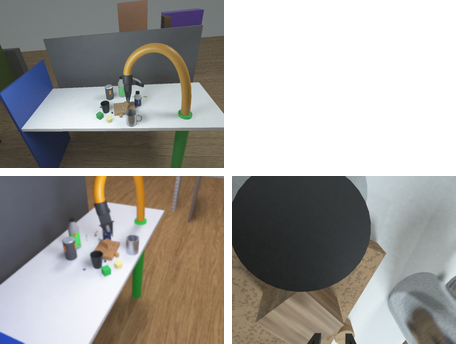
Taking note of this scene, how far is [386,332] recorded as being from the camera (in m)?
0.27

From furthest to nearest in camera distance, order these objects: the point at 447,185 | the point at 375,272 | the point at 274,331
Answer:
the point at 375,272, the point at 447,185, the point at 274,331

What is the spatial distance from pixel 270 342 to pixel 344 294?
9.0cm

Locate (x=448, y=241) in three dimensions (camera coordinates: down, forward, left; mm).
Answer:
(-20, 217, -115)

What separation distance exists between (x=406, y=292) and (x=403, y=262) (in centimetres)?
3.2

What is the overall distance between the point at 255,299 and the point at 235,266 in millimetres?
35

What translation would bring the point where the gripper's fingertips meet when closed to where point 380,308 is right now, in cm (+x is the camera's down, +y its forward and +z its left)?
(0.8, 11.0, -5.2)

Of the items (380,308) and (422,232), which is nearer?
(422,232)

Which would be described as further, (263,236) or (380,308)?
(380,308)

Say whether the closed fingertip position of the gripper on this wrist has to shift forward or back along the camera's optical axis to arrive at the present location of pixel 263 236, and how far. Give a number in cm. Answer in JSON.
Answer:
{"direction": "back", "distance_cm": 9.4}

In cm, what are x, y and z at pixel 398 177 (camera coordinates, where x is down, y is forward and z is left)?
(-7.2, 17.3, -4.8)

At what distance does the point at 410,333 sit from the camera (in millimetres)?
192

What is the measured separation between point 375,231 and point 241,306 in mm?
141

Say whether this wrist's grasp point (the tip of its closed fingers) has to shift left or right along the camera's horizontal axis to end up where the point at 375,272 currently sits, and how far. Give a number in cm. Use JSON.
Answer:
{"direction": "right", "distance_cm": 4.2}

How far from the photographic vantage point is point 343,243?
0.05 m

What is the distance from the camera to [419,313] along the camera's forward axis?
0.621ft

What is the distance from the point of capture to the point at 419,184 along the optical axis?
17.9cm

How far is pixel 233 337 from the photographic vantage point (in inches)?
7.40

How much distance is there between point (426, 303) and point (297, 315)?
122mm

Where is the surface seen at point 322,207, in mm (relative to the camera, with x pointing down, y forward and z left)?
(-11, 41, 4)

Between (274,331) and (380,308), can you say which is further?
(380,308)

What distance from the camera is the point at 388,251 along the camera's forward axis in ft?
0.68

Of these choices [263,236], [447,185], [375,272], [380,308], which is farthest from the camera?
[380,308]

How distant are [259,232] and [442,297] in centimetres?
19.3

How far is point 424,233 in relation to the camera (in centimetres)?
20.6

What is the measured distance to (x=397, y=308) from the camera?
218 millimetres

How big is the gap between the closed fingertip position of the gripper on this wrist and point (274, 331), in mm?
46
